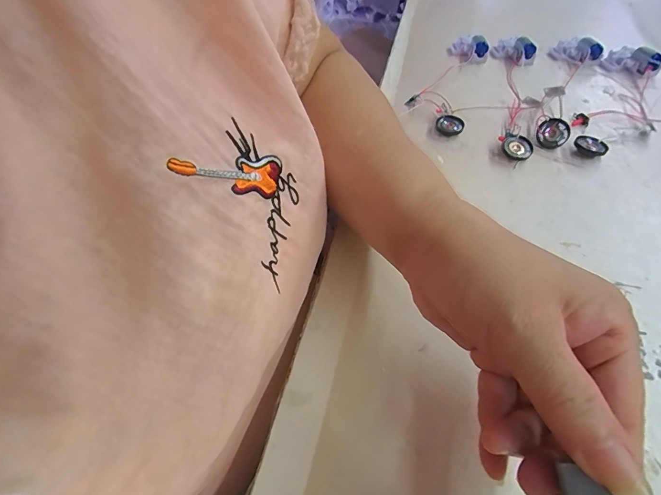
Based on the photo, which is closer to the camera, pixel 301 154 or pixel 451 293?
pixel 451 293

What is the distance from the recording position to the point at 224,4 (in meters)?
0.152

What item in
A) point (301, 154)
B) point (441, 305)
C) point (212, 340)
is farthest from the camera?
point (301, 154)

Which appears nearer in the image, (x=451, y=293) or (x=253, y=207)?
(x=451, y=293)

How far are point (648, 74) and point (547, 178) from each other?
0.648ft

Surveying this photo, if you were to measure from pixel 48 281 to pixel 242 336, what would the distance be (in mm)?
80

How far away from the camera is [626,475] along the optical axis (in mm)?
108

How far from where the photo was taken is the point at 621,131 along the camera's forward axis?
0.321 metres

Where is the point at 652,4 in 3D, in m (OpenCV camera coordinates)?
(0.449, -0.340, 0.502)

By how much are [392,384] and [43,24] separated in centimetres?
21.3

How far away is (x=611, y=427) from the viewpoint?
11.4 centimetres

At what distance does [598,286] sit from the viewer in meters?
0.133

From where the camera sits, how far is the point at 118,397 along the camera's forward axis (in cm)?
16.6

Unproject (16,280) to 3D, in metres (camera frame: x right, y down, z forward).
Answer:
(-0.097, 0.010, 0.120)

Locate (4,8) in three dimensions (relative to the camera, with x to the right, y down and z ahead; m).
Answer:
(-0.099, -0.072, 0.117)

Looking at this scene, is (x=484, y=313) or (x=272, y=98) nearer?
(x=484, y=313)

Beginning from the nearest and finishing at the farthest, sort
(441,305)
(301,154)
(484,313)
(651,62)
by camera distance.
(484,313) < (441,305) < (301,154) < (651,62)

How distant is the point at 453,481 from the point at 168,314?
154mm

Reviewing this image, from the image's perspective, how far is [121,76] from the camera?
134 millimetres

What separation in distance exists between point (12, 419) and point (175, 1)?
172 millimetres

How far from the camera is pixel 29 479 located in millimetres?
148

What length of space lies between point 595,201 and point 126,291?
31.7cm

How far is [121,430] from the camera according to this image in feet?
0.538
